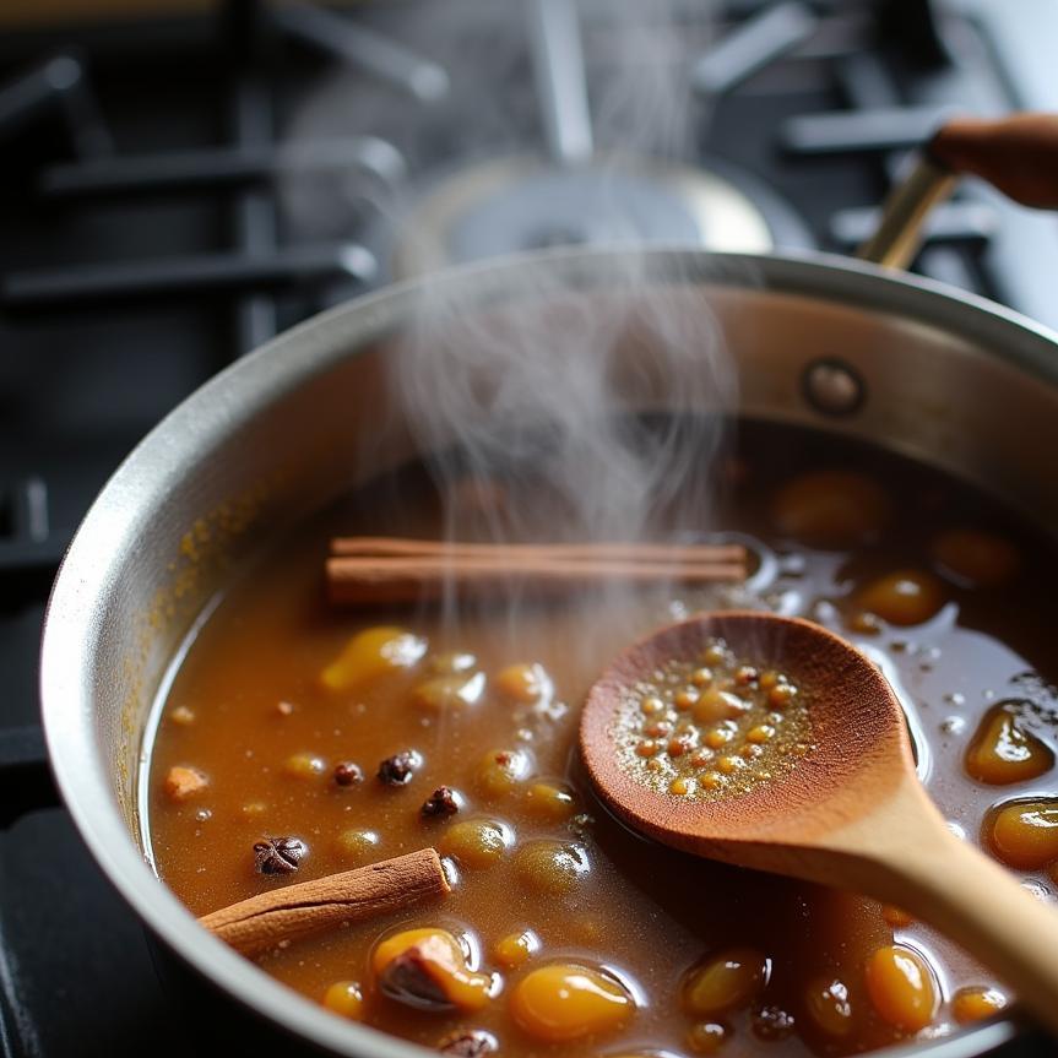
Question: Need the closer of the cinnamon stick at pixel 511,567 and the stove burner to the camera.
Answer: the cinnamon stick

Question: Who's farther from the camera here, the surface at 502,423 or the brown syrup liquid?
Answer: the surface at 502,423

Question: What's the spatial distance between the surface at 376,476 and the brown syrup liquid at pixel 634,874, in cm?
Answer: around 13.6 centimetres

Question: Determine the distance from the cinnamon stick at pixel 511,567 to the surface at 502,423. I need it in cm.
Answer: around 5.0 centimetres

Question: Depth reading at the pale syrup bubble cluster, in cm?
Answer: around 42.9 centimetres

Question: Depth-wise, which is further back, the surface at 238,123 or the surface at 376,476?
Answer: the surface at 238,123

Question: What distance is the surface at 814,544 from the camera at, in cm?
Answer: around 48.5 centimetres

